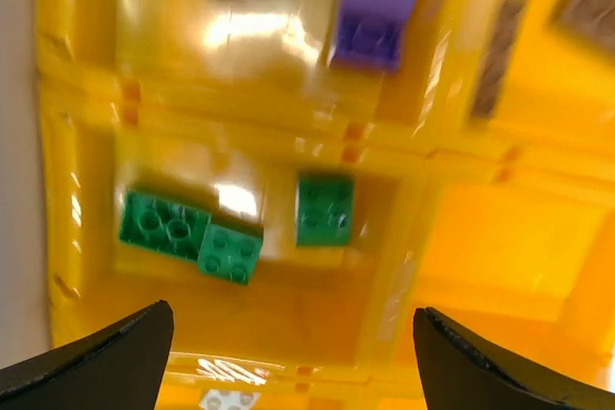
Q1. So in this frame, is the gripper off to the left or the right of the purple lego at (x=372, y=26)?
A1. Left.

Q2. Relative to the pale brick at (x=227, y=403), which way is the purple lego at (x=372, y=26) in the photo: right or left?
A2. Right.

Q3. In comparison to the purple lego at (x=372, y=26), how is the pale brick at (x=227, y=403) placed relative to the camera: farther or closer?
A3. Farther.

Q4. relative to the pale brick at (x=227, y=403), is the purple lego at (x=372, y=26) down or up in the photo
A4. Up.

